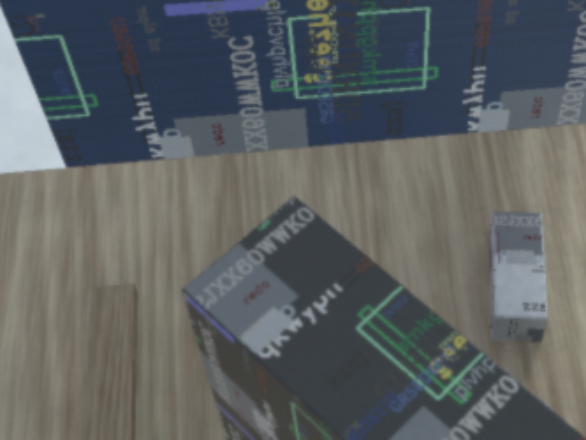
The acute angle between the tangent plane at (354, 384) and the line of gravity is 90°.
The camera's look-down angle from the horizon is 57°.
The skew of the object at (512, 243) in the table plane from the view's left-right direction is 85°.
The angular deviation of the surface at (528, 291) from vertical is 90°.
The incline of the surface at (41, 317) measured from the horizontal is 0°.
